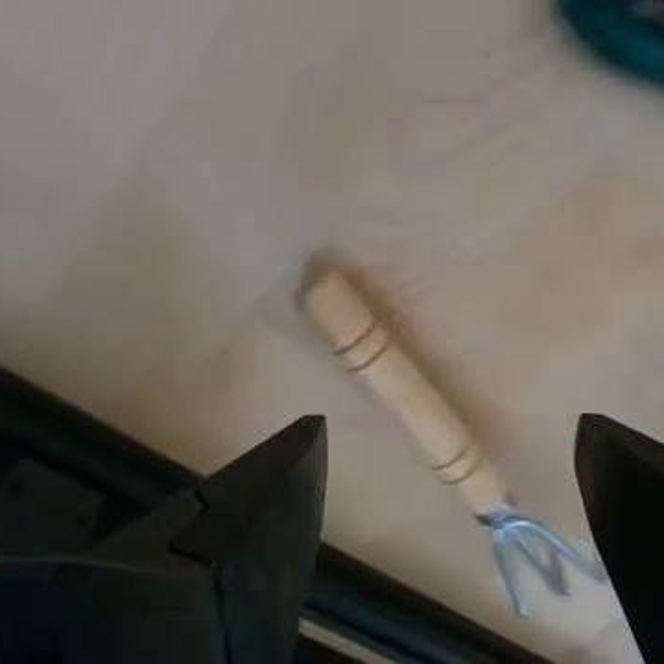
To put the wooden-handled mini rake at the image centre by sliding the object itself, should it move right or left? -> left
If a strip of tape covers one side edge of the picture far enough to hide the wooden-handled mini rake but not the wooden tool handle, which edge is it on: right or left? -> right
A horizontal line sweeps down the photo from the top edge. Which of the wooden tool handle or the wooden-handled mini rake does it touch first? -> the wooden tool handle
